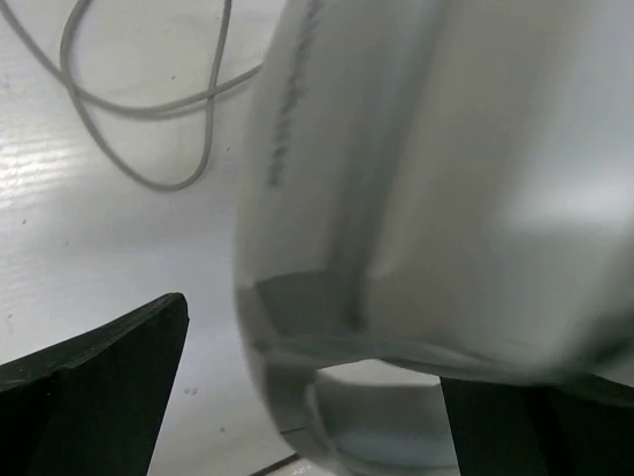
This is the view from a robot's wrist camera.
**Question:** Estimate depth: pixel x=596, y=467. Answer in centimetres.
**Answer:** ~5.8 cm

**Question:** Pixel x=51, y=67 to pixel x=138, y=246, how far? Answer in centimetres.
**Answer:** ~11.0 cm

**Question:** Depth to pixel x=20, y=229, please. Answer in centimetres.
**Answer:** ~25.4 cm

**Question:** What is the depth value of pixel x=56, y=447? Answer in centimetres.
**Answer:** ~7.8 cm

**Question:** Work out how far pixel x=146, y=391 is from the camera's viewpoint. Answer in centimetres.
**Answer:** ~11.6 cm

